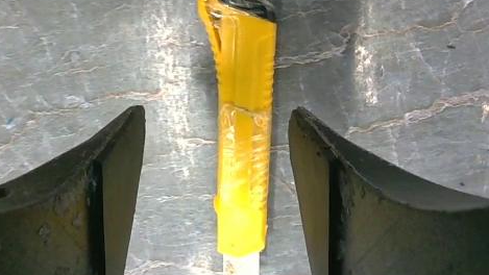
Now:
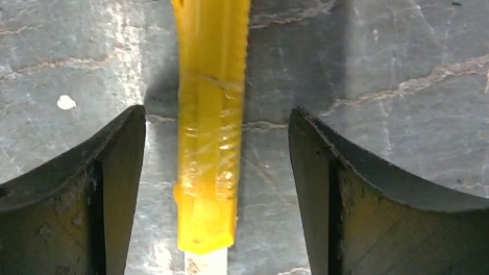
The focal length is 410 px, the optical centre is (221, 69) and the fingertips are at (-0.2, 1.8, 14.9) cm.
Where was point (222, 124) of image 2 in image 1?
[253, 147]
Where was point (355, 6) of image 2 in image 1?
[363, 49]
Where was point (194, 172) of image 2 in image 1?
[231, 186]
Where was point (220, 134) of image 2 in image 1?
[252, 155]
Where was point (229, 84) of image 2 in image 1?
[259, 114]
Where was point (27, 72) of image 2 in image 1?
[97, 102]
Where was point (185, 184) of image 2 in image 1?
[223, 196]
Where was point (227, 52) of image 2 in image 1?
[256, 88]
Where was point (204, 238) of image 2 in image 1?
[240, 242]
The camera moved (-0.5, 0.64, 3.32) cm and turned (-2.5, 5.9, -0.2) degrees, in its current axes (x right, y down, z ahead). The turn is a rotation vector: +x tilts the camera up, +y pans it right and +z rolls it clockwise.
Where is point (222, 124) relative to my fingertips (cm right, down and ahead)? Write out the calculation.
In image 1: (253, 147)
Lens distortion: small
Corrected for the turn = (253, 147) rotated by (2.5, -5.9, 0.2) degrees = (210, 128)
Parallax in x = 210 − 222 = -12 px
Pixels from centre = 210 − 221 = -11 px
Depth = (focal length × move right − pixels from centre × move ahead) ÷ parallax = (410 × (-0.5) − (-11) × 3.32) ÷ (-12) = (-205 − (-36.52)) ÷ (-12) = -168.48 ÷ (-12) = 14.0 cm
Right of the camera = (x − centre x) × depth ÷ focal length = (222 − 221) × 14.0 ÷ 410 = 0.0 cm
Down from the camera = (y − centre y) × depth ÷ focal length = (124 − 69) × 14.0 ÷ 410 = 1.9 cm
From the fingertips = (right, down, depth) − fingertips = (0.0, 1.9, 14.0) − (-0.2, 1.8, 14.9) = (0.2, 0.1, -0.9) cm
Is that point where the fingertips would close? yes
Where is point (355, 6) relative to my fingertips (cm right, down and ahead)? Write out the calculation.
In image 1: (363, 49)
Lens distortion: small
Corrected for the turn = (363, 49) rotated by (2.5, -5.9, 0.2) degrees = (318, 32)
Parallax in x = 318 − 355 = -37 px
Pixels from centre = 318 − 221 = 97 px
Depth = (focal length × move right − pixels from centre × move ahead) ÷ parallax = (410 × (-0.5) − 97 × 3.32) ÷ (-37) = (-205 − 322.04) ÷ (-37) = -527.04 ÷ (-37) = 14.2 cm
Right of the camera = (x − centre x) × depth ÷ focal length = (355 − 221) × 14.2 ÷ 410 = 4.6 cm
Down from the camera = (y − centre y) × depth ÷ focal length = (6 − 69) × 14.2 ÷ 410 = -2.2 cm
From the fingertips = (right, down, depth) − fingertips = (4.6, -2.2, 14.2) − (-0.2, 1.8, 14.9) = (4.8, -4.0, -0.7) cm
Is that point where the fingertips would close? no
